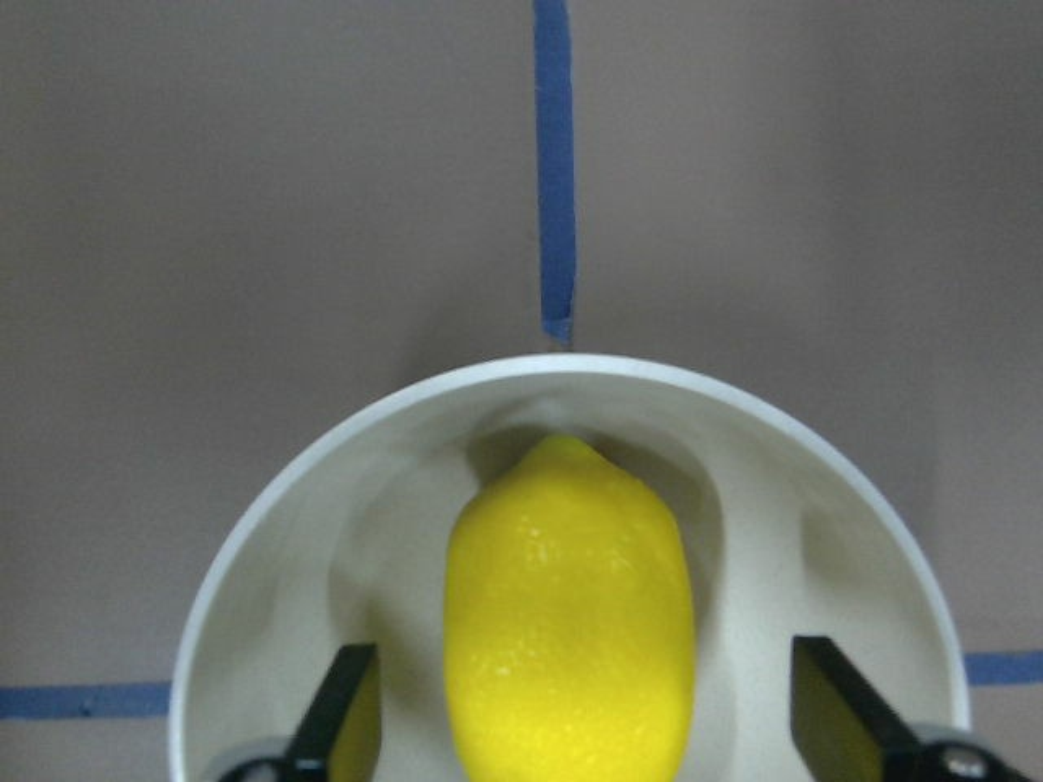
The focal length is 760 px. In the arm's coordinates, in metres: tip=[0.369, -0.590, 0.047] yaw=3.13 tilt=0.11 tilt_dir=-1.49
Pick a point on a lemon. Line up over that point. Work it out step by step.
Lemon: pixel (571, 650)
Spot straight below the gripper: (580, 663)
Gap right in the picture ≈ -0.002 m
Gap up in the picture ≈ 0.003 m
Picture right, in the arm's axes = (cos(yaw), sin(yaw)) = (cos(3.13), sin(3.13)) = (-1.000, 0.012)
Picture up, in the arm's axes = (-sin(yaw), cos(yaw)) = (-0.012, -1.000)
Move = gap right * picture right + gap up * picture up = -0.002 * (-1.000, 0.012) + 0.003 * (-0.012, -1.000) = (0.002, -0.003) m
Target = tip + move = (0.369, -0.590) + (0.002, -0.003) = (0.371, -0.593) m
Length of the move = sqrt(0.002^2 + (-0.003)^2) = 0.004 m
Lined up before the move (within 0.02 m)? 0.004 < 0.02, so yes
